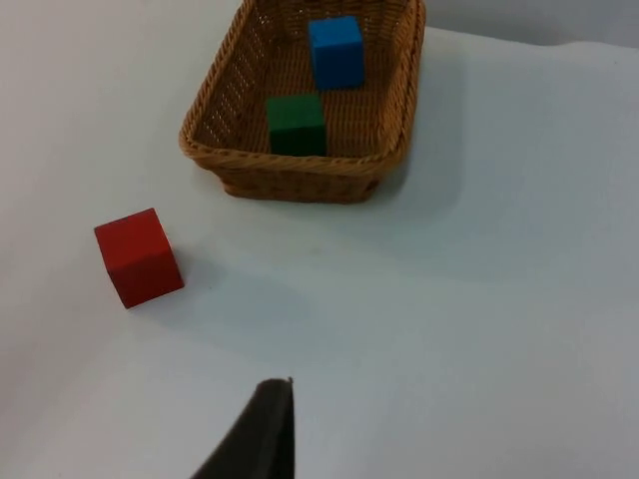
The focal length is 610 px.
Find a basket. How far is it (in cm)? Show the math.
Pixel: (301, 182)
Edges: (197, 95), (417, 103)
Size in pixels = sqrt((417 - 197)**2 + (103 - 95)**2) = 220 px
Actual size ~ 19.8 cm
Distance from the camera = focal length * actual size / size in pixels = 610 * 19.8 / 220 = 54.9 cm
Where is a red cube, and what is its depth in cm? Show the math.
Pixel: (138, 255)
Edges: (122, 217), (154, 297)
Size in pixels = sqrt((154 - 122)**2 + (297 - 217)**2) = 86 px
Actual size ~ 6.8 cm
Distance from the camera = focal length * actual size / size in pixels = 610 * 6.8 / 86 = 48.2 cm
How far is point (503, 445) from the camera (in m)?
0.395
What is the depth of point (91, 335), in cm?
46.8
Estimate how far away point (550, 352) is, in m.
0.437
